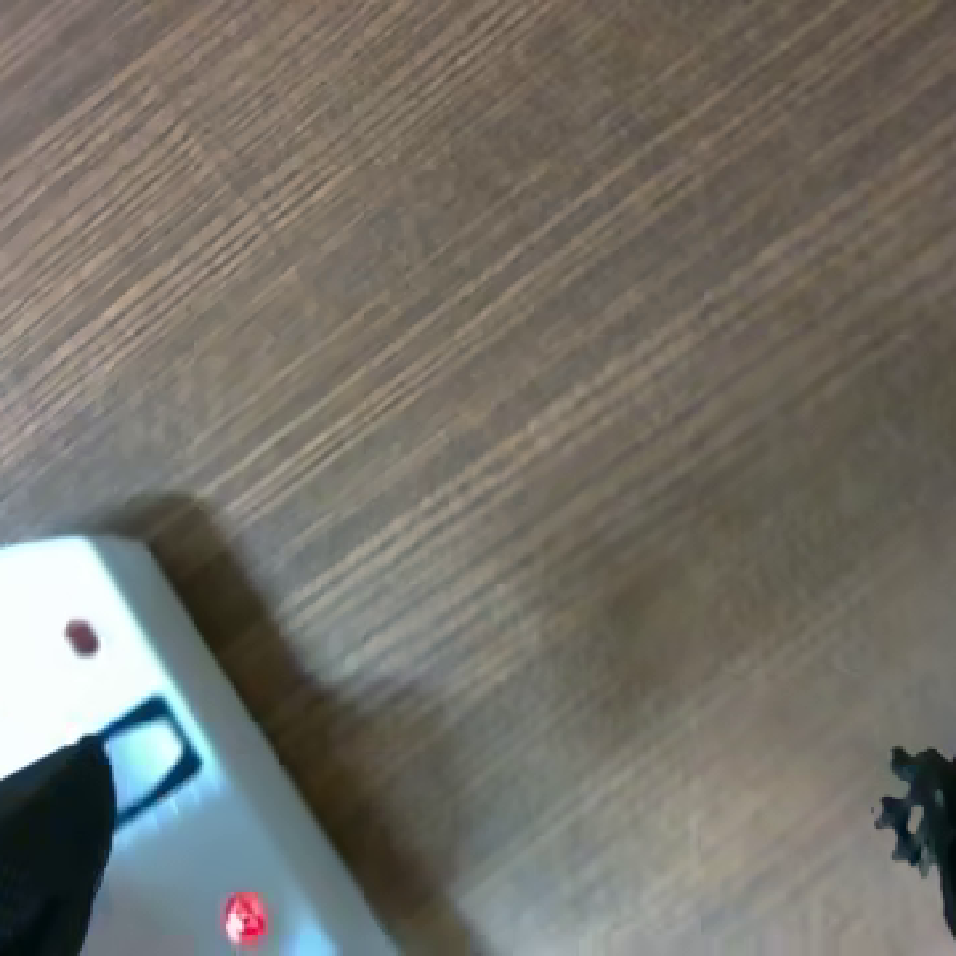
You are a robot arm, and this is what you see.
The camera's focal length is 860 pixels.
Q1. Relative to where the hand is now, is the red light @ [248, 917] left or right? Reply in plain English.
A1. I'd say left.

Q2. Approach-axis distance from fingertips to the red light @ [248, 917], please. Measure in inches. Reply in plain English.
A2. About 0.9 inches, forward only.

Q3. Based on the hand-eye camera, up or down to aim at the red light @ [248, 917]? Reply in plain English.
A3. Down, as the camera sees it.

